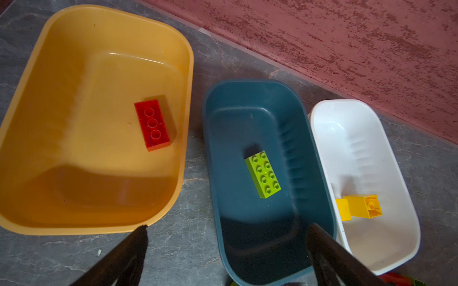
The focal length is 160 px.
Query: Which edge of the image, right or left, is the gripper closer to than the green lego seen at [260, 168] is?
Result: Left
Query: To put the yellow tub seen at [85, 182] at the image centre by turning the camera, should the camera turn right or left?
Result: Left
Query: Which half of the photo could be discarded by mistake without losing the part of the yellow tub seen at [85, 182], left or right?
Result: Right
